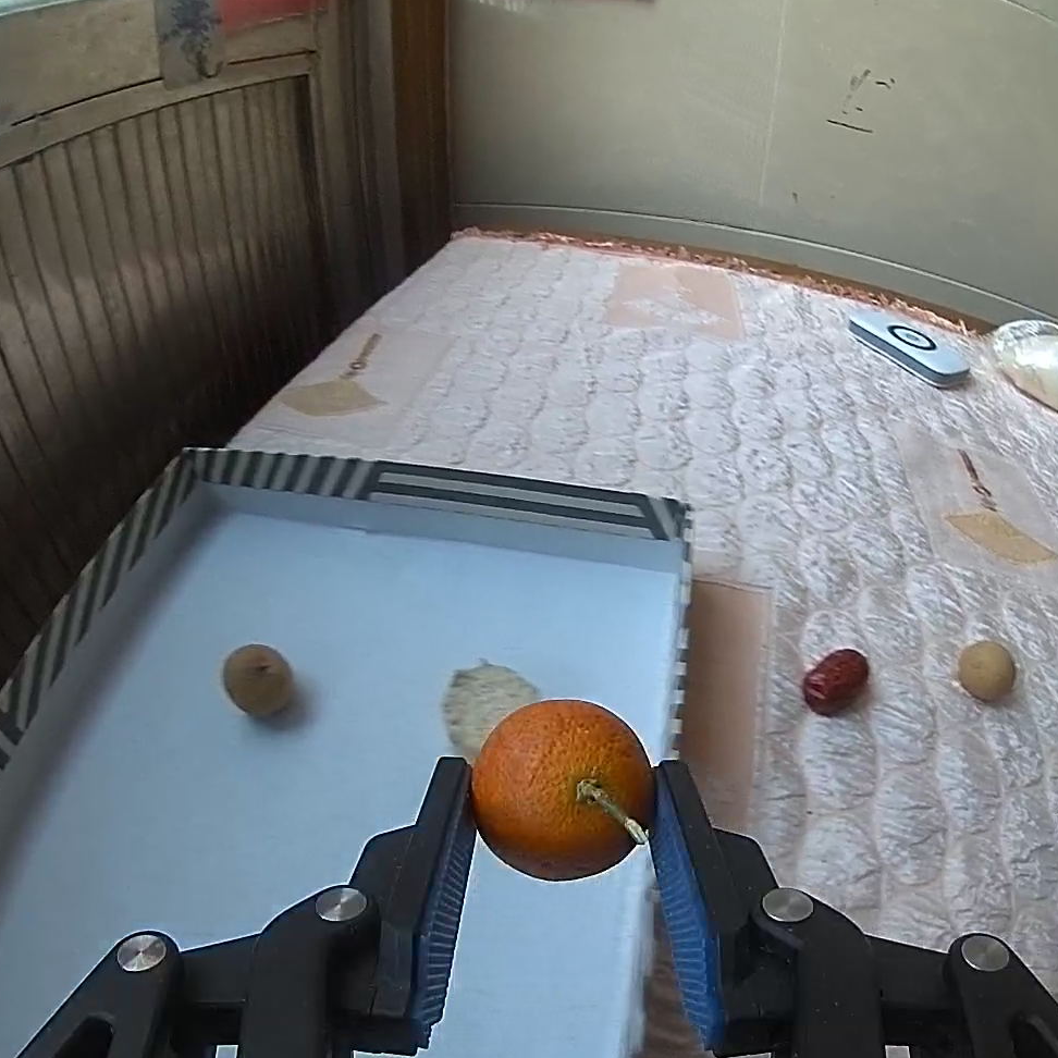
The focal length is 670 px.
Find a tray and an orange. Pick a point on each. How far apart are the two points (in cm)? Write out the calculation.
Tray: at (57, 628), depth ≈ 19.9 cm
Orange: at (564, 787), depth ≈ 10.4 cm
Gap in the image plane ≈ 18.8 cm
Depth gap = 19.9 - 10.4 = 9.5 cm
Straight-line distance = sqrt(gap in the image plane^2 + depth gap^2) = sqrt(18.8^2 + 9.5^2) = 21.1 cm
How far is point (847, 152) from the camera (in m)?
0.572
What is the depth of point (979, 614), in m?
0.268
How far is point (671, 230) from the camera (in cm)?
69.4
